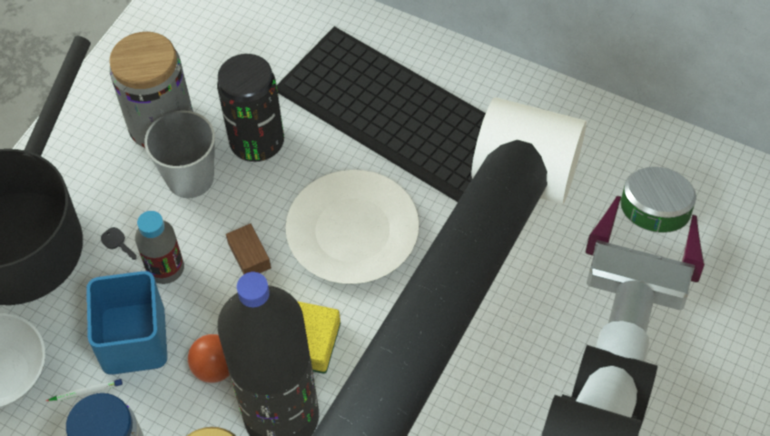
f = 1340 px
how far the surface at (726, 342) from the bin @ (124, 320)
(in m)
The vector from the surface at (726, 342) to the bin @ (124, 320) has a length of 0.72 m.
What is the depth value of the jar @ (251, 107)? (in m)
The depth of the jar @ (251, 107) is 1.63 m.
the depth at the key @ (116, 241)? (in m)
The photo places the key @ (116, 241) at a depth of 1.67 m.
distance camera the bin @ (124, 320)
(in m)
The photo places the bin @ (124, 320) at a depth of 1.62 m.
